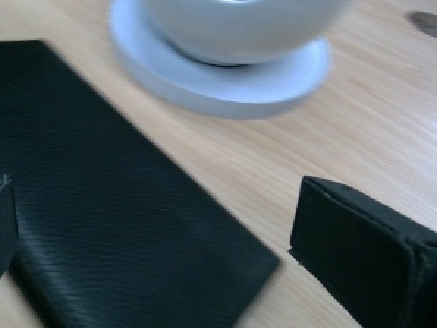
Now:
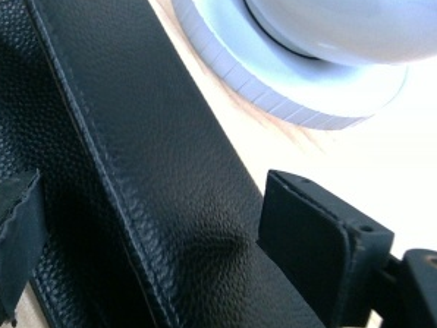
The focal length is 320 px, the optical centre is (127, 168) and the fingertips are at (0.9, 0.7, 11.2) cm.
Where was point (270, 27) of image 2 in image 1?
[191, 53]
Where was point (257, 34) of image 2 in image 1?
[183, 61]
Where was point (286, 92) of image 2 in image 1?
[218, 96]
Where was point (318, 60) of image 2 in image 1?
[244, 66]
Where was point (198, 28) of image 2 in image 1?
[131, 67]
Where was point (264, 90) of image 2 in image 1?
[201, 99]
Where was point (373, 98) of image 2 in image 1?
[301, 82]
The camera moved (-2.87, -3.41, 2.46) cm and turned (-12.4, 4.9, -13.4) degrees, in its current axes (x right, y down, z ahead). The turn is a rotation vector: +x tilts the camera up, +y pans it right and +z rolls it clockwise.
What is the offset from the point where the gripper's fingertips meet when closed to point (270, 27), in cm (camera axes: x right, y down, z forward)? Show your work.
Match in image 1: (191, 53)
Lens distortion: small
With the camera's turn undone = (191, 53) rotated by (12.4, -4.9, 13.4) degrees = (204, -12)
Disparity in x = 204 − 270 = -66 px
Pixels from centre = 204 − 127 = 77 px
Depth = (focal length × move right − pixels from centre × move ahead) ÷ disparity = (320 × (-2.87) − 77 × 2.46) ÷ (-66) = (-918.4 − 189.42) ÷ (-66) = -1107.82 ÷ (-66) = 16.8 cm
Right of the camera = (x − centre x) × depth ÷ focal length = (270 − 127) × 16.8 ÷ 320 = 7.5 cm
Down from the camera = (y − centre y) × depth ÷ focal length = (27 − 168) × 16.8 ÷ 320 = -7.4 cm
Offset = (right, down, depth) − fingertips = (7.5, -7.4, 16.8) − (0.9, 0.7, 11.2) = (6.6, -8.1, 5.6) cm
Would the fingertips close on that exact spot? no
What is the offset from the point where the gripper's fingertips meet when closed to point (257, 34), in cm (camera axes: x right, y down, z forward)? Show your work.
Match in image 1: (183, 61)
Lens distortion: small
With the camera's turn undone = (183, 61) rotated by (12.4, -4.9, 13.4) degrees = (193, -6)
Disparity in x = 193 − 257 = -64 px
Pixels from centre = 193 − 127 = 66 px
Depth = (focal length × move right − pixels from centre × move ahead) ÷ disparity = (320 × (-2.87) − 66 × 2.46) ÷ (-64) = (-918.4 − 162.36) ÷ (-64) = -1080.76 ÷ (-64) = 16.9 cm
Right of the camera = (x − centre x) × depth ÷ focal length = (257 − 127) × 16.9 ÷ 320 = 6.9 cm
Down from the camera = (y − centre y) × depth ÷ focal length = (34 − 168) × 16.9 ÷ 320 = -7.1 cm
Offset = (right, down, depth) − fingertips = (6.9, -7.1, 16.9) − (0.9, 0.7, 11.2) = (6.0, -7.8, 5.7) cm
Would the fingertips close on that exact spot? no
